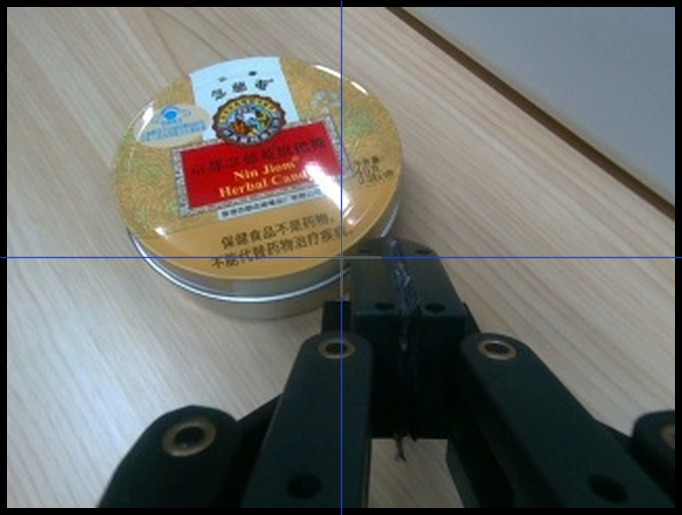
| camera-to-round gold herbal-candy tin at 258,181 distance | 11.2 cm |
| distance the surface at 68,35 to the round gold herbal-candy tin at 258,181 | 11.9 cm |
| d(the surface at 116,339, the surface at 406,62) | 12.9 cm |
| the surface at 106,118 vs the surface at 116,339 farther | The surface at 106,118 |
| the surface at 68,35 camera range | 16.9 cm |
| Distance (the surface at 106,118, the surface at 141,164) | 4.8 cm |
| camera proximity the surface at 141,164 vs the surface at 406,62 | The surface at 141,164 |
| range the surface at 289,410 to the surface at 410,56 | 14.2 cm |
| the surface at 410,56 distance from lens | 16.2 cm |
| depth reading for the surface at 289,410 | 5.9 cm |
